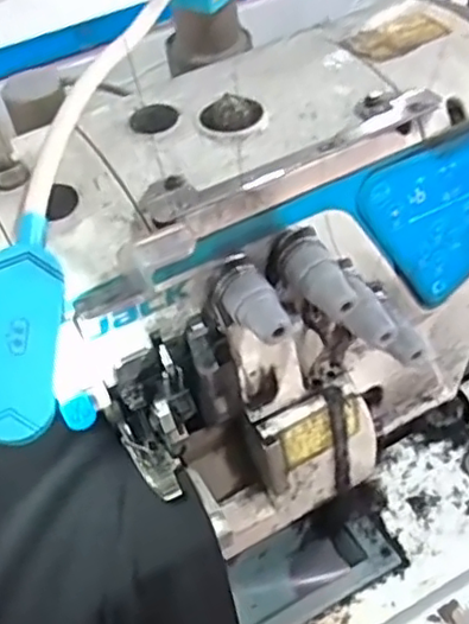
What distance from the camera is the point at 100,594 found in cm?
33.5

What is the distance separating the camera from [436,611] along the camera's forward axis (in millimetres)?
414

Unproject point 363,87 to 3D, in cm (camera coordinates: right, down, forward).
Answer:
(6.2, -10.8, 35.6)

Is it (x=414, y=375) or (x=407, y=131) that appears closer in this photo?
(x=407, y=131)

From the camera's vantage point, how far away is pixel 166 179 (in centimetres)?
31.8

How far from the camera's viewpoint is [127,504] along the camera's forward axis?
36.3cm

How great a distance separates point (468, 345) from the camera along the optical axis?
47.9 centimetres

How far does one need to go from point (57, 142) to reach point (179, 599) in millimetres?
217

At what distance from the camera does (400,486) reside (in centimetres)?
46.9

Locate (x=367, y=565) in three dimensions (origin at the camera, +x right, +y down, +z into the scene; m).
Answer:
(0.082, 0.155, 0.433)

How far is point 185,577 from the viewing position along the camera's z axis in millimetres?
343

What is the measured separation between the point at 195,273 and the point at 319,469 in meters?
0.16

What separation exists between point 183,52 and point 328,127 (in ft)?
0.48

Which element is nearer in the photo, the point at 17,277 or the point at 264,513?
the point at 17,277

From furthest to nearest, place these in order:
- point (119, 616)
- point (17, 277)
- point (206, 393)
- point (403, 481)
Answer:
1. point (403, 481)
2. point (206, 393)
3. point (119, 616)
4. point (17, 277)

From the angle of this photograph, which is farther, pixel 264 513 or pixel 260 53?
pixel 264 513

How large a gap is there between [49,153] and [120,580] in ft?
0.65

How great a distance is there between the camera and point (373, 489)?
469mm

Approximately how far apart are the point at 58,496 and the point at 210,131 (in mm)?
197

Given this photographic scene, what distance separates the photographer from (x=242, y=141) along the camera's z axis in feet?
1.11

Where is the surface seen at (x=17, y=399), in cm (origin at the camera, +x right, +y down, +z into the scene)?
(-8.1, 3.3, 26.8)

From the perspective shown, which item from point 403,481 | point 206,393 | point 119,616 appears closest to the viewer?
point 119,616

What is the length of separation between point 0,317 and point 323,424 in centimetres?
19.5
